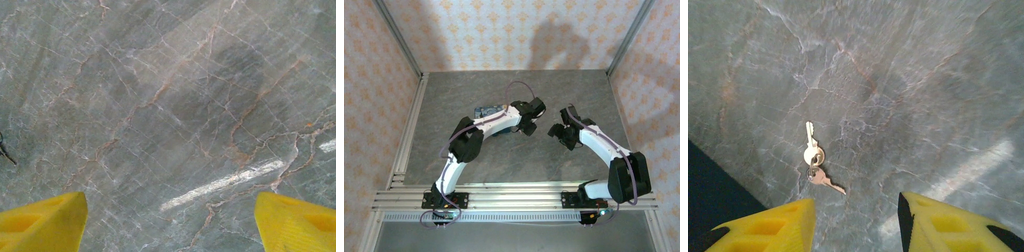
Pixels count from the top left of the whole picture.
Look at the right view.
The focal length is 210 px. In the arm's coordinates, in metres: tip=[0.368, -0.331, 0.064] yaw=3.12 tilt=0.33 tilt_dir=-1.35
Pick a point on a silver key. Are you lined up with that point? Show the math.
Silver key: at (813, 152)
Where the gripper would land: (862, 168)
Error right in the picture ≈ -0.034 m
Error up in the picture ≈ 0.011 m
Picture right, in the arm's axes = (cos(yaw), sin(yaw)) = (cos(3.12), sin(3.12)) = (-1.000, 0.022)
Picture up, in the arm's axes = (-sin(yaw), cos(yaw)) = (-0.022, -1.000)
Move = error right · picture right + error up · picture up = -0.034 · (-1.000, 0.022) + 0.011 · (-0.022, -1.000) = (0.034, -0.012) m
New position = tip + move = (0.368, -0.331) + (0.034, -0.012) = (0.402, -0.343) m
Length of the move = √(0.034² + (-0.012)²) = 0.036 m
Lined up (within 0.02 m)? 0.036 ≥ 0.02, so no
